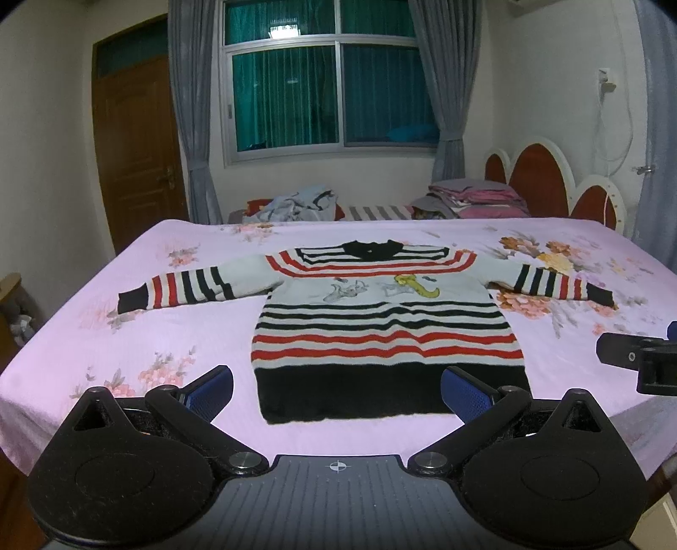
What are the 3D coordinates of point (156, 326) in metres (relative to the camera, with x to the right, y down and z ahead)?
(-0.345, 0.064, 0.527)

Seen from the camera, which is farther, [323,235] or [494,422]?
[323,235]

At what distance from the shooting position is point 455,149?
2158 mm

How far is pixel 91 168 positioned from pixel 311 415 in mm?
2921

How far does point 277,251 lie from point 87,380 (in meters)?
0.568

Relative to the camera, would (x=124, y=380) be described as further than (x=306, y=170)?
No

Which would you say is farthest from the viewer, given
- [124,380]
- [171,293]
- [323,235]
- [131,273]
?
[323,235]

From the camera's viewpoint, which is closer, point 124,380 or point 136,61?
point 124,380

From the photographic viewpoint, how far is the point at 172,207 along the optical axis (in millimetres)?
2218

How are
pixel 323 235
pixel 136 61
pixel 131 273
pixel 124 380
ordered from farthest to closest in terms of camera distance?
pixel 136 61 > pixel 323 235 > pixel 131 273 > pixel 124 380

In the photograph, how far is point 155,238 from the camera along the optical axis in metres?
0.890

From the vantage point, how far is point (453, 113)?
201.6 centimetres

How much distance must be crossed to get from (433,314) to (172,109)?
7.919 ft

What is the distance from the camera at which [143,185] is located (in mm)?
2117

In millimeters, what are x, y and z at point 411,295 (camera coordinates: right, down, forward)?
(140, 6, 608)

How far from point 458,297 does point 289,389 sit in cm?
37.7

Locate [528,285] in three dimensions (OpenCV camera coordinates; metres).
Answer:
(0.428, -0.016, 0.628)

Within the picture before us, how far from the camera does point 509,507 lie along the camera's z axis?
4.2 cm

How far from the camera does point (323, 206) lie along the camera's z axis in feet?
6.295

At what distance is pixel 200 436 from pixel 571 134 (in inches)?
79.48

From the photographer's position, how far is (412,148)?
2.229 m

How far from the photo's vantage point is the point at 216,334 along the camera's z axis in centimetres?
51.0

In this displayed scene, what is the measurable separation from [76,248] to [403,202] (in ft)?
8.917
